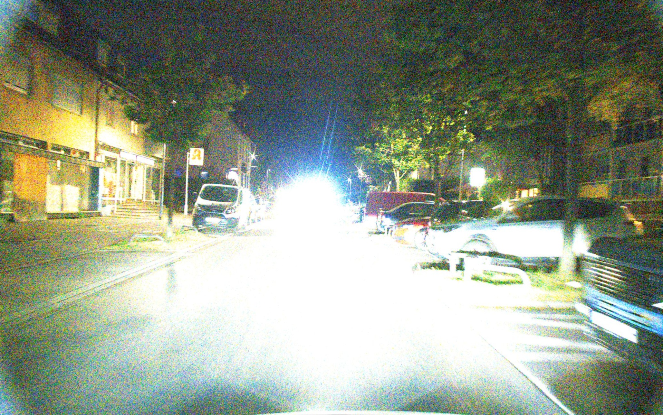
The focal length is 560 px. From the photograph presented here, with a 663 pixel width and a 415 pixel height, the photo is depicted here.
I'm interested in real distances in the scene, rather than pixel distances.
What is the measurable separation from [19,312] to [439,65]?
752 cm

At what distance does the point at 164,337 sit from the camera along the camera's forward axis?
6.09 meters

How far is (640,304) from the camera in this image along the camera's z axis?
440 cm

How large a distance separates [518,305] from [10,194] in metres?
21.2

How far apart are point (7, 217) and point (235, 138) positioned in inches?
1425

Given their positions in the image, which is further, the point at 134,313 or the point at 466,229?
the point at 466,229

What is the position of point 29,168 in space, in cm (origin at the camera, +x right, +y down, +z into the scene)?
(-1194, -131, 2165)

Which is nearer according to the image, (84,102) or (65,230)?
(65,230)

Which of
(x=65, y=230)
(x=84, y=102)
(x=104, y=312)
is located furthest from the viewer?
(x=84, y=102)

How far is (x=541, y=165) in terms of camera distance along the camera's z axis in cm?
3277

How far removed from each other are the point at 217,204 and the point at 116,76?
14489mm

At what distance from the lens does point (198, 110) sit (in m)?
17.5

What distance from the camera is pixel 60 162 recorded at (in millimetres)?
25980

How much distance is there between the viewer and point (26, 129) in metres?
22.4

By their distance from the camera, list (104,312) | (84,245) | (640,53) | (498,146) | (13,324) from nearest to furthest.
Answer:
(13,324)
(104,312)
(640,53)
(84,245)
(498,146)

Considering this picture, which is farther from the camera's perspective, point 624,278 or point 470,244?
point 470,244

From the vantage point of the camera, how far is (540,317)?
7311 mm

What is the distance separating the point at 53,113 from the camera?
24.6 m

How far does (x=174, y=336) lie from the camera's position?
6.17 metres

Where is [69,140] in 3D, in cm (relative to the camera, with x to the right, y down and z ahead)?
(-1263, -286, 2634)

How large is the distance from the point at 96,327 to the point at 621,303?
5467mm

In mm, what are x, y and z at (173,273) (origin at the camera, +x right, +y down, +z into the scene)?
(-3160, 1282, 10810)

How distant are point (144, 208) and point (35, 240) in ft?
58.8
